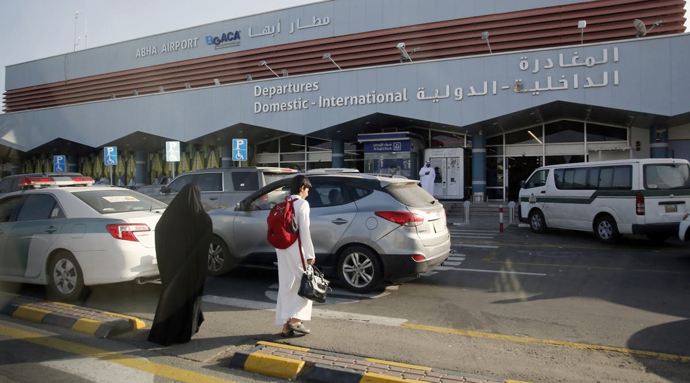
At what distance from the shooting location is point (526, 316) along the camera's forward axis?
20.9ft

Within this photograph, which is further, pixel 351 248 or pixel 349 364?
pixel 351 248

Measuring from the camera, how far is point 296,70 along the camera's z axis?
28688 mm

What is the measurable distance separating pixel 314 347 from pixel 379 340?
2.31 ft

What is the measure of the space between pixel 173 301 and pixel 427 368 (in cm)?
266

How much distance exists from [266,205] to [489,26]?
64.3 feet

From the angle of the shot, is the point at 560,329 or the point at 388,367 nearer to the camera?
the point at 388,367

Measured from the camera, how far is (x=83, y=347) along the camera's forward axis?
5227mm

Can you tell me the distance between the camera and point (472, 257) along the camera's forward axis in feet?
36.0

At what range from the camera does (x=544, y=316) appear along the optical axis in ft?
20.8

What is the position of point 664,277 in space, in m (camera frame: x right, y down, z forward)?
(5.53, 1.49, 8.69)

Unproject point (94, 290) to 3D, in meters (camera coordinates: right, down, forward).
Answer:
(-3.81, 1.51, 7.63)

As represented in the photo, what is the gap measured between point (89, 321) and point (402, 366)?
3648mm

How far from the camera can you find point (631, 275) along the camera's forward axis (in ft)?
29.1

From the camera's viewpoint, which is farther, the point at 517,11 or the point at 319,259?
the point at 517,11

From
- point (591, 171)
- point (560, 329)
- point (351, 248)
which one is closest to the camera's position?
point (560, 329)

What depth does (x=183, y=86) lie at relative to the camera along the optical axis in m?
32.3

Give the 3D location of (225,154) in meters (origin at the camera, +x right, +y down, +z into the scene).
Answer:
(-7.11, -2.17, 29.94)

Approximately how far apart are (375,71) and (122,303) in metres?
18.2

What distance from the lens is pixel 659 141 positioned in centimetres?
2027

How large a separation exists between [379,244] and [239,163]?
21948mm

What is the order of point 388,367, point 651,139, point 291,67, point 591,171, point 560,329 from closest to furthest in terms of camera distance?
point 388,367 < point 560,329 < point 591,171 < point 651,139 < point 291,67

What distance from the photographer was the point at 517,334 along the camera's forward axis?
5.57m
